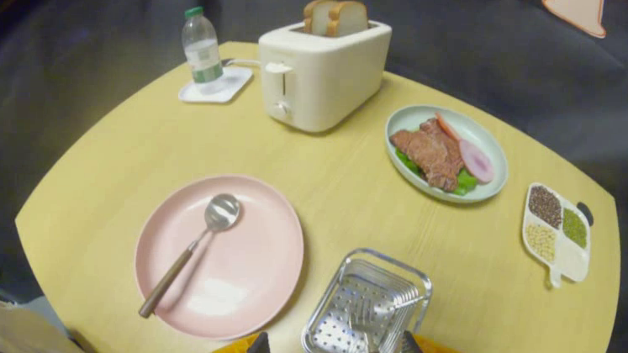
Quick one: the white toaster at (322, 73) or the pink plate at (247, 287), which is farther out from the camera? the white toaster
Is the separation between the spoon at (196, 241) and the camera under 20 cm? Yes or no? no
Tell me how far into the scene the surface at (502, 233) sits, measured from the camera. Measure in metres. around 0.318 m
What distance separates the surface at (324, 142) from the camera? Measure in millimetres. around 422 mm
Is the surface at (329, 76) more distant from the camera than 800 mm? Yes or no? no
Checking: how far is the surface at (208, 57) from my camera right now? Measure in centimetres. around 44.6 cm
